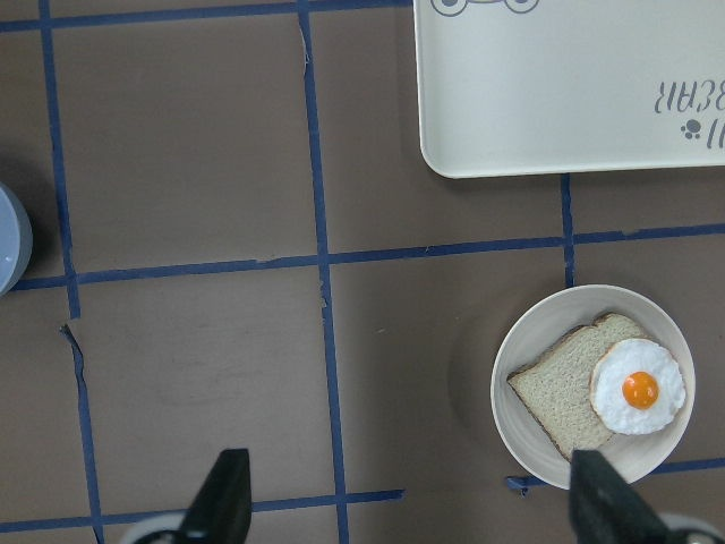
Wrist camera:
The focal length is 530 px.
> does pixel (438, 426) sit further than 100 cm away from the lens
Answer in JSON.
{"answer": false}
> does pixel (590, 425) sit further than 20 cm away from the lens
Answer in JSON.
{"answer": true}
> does pixel (519, 196) sit further than 20 cm away from the lens
Answer in JSON.
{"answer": true}
> does pixel (468, 507) sit further than 70 cm away from the lens
Answer in JSON.
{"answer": false}
> does pixel (282, 156) sit further than 20 cm away from the lens
Answer in JSON.
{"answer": true}
> does pixel (280, 169) sit further than 90 cm away from the lens
Answer in JSON.
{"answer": false}
> What is the distance between pixel (519, 196) and pixel (280, 169), measured point to point? [cm] Answer in JSON.
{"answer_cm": 23.3}
